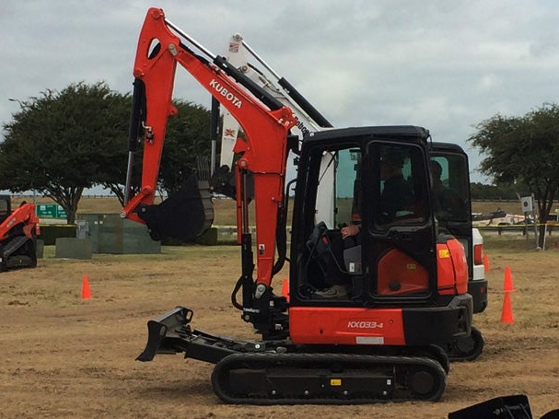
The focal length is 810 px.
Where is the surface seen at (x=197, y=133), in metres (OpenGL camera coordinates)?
(-4.62, 4.31, -45.62)

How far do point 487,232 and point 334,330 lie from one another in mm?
45111

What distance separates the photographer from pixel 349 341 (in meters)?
7.41

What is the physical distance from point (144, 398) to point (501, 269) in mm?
18475

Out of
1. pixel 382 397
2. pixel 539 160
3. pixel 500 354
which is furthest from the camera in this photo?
pixel 539 160

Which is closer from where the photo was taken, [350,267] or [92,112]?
[350,267]

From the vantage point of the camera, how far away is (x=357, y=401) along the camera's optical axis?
24.5ft

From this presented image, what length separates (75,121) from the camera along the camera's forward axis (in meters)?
43.6

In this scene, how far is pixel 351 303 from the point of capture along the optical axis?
7.46 meters

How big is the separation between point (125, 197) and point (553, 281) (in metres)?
14.2

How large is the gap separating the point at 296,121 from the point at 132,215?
6.70 feet

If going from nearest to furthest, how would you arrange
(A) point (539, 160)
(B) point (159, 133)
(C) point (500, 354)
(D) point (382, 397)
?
1. (D) point (382, 397)
2. (B) point (159, 133)
3. (C) point (500, 354)
4. (A) point (539, 160)

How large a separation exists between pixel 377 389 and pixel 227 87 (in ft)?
11.4

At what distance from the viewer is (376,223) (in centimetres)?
739

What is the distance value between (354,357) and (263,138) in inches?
95.7

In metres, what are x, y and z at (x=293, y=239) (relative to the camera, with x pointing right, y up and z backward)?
(0.13, -0.29, -7.71)

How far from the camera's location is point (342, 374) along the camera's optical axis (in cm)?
748

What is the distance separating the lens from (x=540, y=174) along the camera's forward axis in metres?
37.5

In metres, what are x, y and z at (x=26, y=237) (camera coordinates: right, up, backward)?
(-7.93, -0.86, -25.35)

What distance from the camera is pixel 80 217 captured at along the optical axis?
34865 millimetres

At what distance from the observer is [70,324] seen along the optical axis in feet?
44.8

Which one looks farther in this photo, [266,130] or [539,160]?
[539,160]

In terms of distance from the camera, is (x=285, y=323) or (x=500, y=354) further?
(x=500, y=354)
